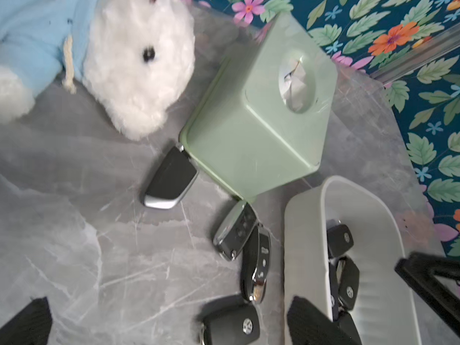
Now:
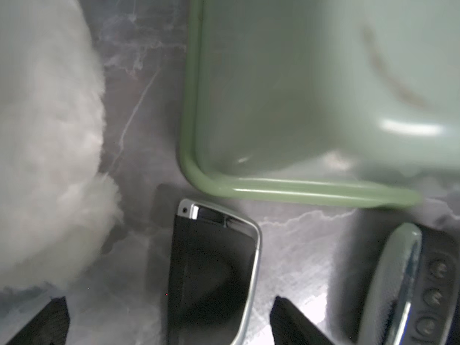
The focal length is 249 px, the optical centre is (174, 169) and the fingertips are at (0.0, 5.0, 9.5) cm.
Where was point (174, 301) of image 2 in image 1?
[159, 174]
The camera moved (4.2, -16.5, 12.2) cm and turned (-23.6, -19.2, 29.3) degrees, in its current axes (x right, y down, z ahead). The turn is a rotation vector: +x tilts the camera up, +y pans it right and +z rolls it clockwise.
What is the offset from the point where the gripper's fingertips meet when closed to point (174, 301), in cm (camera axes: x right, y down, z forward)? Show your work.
Same point in image 1: (159, 174)
Lens distortion: small
With the camera's turn undone = (159, 174) rotated by (23.6, 19.2, -29.3) degrees = (220, 53)
Disparity in y = 53 − 301 = -248 px
Pixels from centre = 53 − 169 = -116 px
Depth = (focal length × move down − pixels from centre × move ahead) ÷ disparity = (249 × (-16.5) − (-116) × 12.2) ÷ (-248) = (-4108.5 − (-1415.2)) ÷ (-248) = -2693.3 ÷ (-248) = 10.9 cm
Right of the camera ≈ 0.0 cm
Down from the camera ≈ 5.5 cm
From the fingertips = (right, down, depth) − fingertips = (0.0, 5.5, 10.9) − (0.0, 5.0, 9.5) = (0.0, 0.5, 1.4) cm
Is that point where the fingertips would close? maybe
